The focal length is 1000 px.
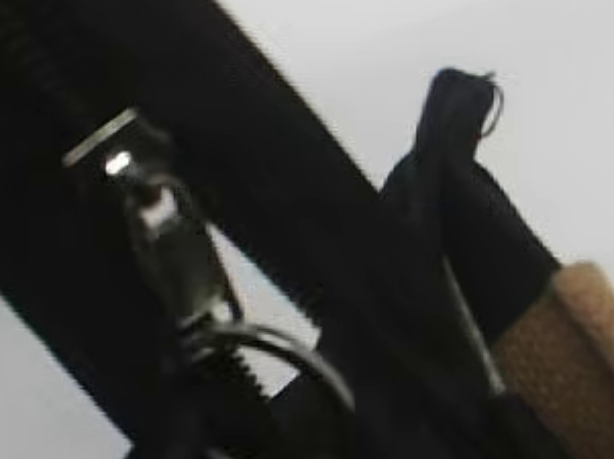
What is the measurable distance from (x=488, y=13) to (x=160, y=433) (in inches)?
12.28

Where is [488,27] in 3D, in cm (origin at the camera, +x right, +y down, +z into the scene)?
(6.9, -7.6, 38.5)

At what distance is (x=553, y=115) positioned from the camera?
1.203 ft

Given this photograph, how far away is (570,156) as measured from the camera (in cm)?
35.9

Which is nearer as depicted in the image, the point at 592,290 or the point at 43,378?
the point at 592,290

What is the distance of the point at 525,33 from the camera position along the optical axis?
0.384 meters

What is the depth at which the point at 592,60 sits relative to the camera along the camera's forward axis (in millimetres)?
379

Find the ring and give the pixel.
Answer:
(272, 402)

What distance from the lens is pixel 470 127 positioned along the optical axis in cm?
13.2

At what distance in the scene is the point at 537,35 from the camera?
0.383m

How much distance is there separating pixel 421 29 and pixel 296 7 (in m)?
0.048

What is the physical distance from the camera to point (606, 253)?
1.117 feet

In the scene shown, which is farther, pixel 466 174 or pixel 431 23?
pixel 431 23

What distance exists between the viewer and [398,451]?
10.1cm

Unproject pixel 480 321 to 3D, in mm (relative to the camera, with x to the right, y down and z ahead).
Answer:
(22, 12, 126)

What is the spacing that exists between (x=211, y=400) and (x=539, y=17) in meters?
0.319

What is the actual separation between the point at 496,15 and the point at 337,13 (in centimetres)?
6.1
